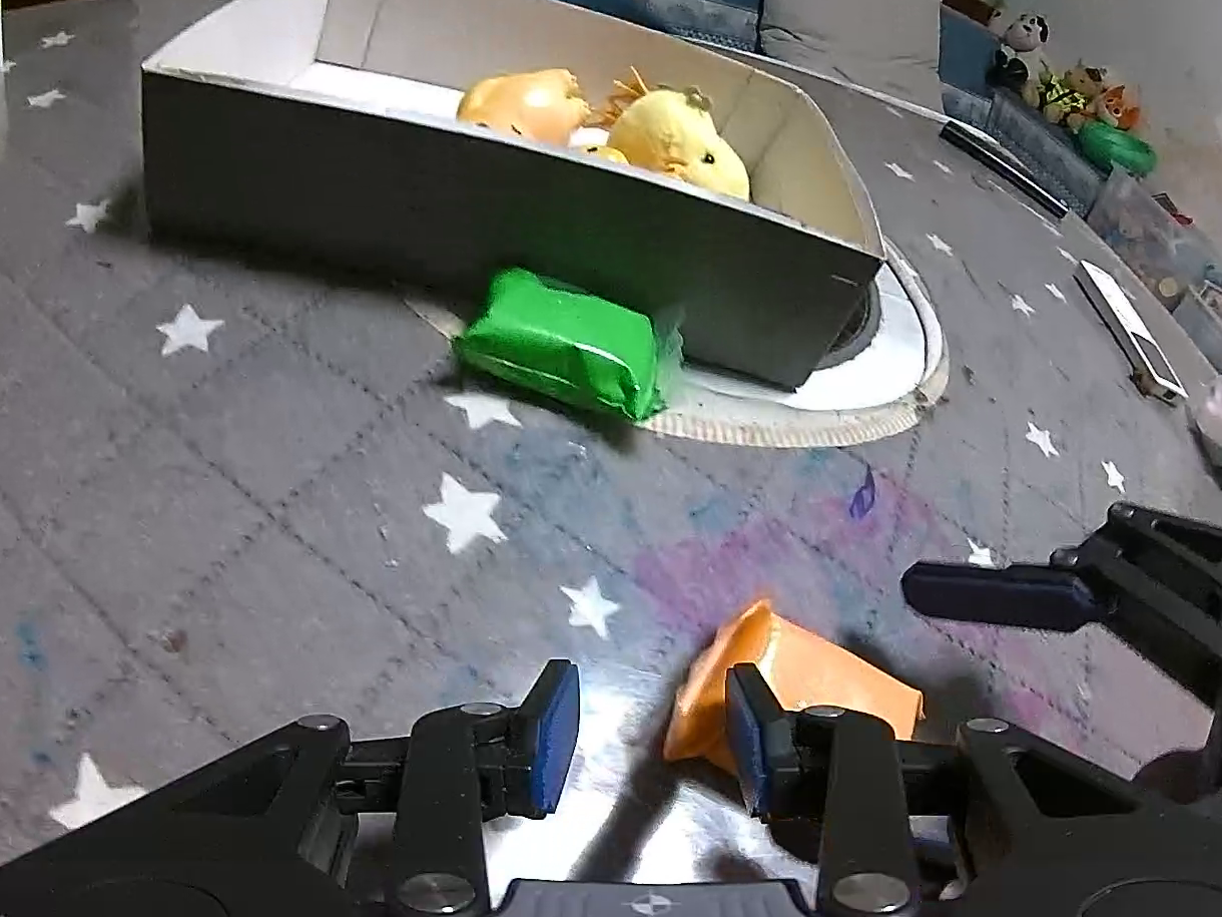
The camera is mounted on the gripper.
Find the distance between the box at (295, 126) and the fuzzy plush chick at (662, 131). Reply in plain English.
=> 17.0 cm or so.
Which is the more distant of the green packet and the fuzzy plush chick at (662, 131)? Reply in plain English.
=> The fuzzy plush chick, I'd say.
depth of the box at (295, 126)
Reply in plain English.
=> Looks like 20.1 cm.
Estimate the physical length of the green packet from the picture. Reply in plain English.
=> It comes to about 6.0 cm.
